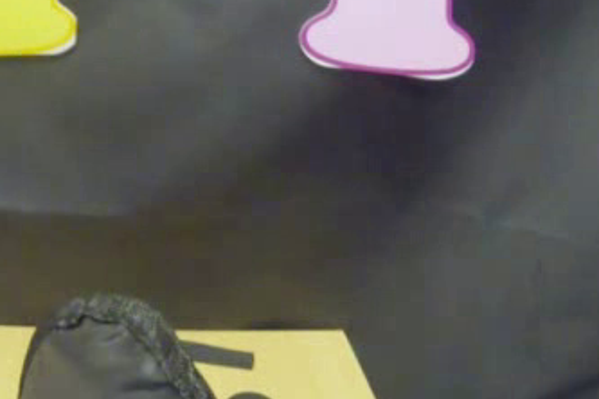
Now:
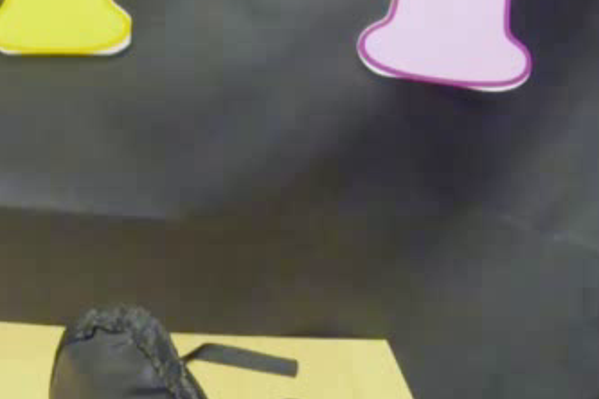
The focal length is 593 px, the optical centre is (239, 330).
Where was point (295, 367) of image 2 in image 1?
[251, 360]
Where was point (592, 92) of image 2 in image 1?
[540, 79]
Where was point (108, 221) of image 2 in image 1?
[59, 220]
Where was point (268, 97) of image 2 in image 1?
[213, 93]
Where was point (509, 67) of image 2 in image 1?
[453, 55]
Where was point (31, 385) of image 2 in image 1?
out of view
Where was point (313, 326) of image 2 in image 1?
[268, 318]
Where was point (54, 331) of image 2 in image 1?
[19, 331]
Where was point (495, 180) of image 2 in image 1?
[443, 169]
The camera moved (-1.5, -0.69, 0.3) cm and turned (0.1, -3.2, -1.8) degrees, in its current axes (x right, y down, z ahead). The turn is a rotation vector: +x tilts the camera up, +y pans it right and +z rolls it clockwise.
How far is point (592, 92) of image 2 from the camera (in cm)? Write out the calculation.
In image 1: (540, 79)
Lens distortion: too large to triangulate
Estimated depth ~ 49.5 cm
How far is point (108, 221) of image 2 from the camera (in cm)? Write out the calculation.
In image 1: (59, 220)
Lens distortion: too large to triangulate
Estimated depth ~ 61.6 cm
